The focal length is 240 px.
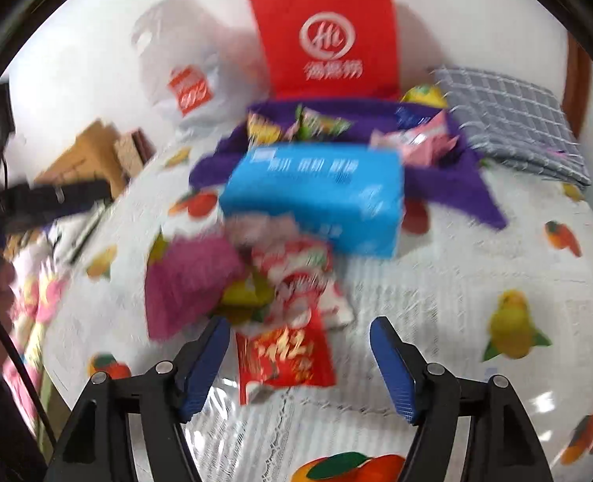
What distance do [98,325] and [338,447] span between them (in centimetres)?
28.4

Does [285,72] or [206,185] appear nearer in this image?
[206,185]

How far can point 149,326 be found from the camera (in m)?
0.141

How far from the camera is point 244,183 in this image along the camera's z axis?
20.5 cm

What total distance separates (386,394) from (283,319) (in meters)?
0.093

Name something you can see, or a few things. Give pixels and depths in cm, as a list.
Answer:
- pink packet (189, 281): 16.1 cm
- red packet (282, 357): 13.7 cm

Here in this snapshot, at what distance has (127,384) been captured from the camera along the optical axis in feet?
0.197

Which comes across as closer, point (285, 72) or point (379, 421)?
point (379, 421)

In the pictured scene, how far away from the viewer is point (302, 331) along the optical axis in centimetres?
15.2

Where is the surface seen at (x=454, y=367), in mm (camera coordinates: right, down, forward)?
(113, 88, 129)

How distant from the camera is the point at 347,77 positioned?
33.4cm

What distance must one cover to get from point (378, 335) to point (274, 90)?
445mm

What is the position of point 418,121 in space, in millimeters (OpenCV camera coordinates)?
(152, -153, 252)

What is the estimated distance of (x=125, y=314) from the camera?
209mm

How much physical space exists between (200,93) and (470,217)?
0.476 m

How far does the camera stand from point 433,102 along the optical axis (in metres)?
0.313

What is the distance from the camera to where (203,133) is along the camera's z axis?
0.459 metres

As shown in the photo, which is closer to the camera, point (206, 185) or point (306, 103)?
point (206, 185)
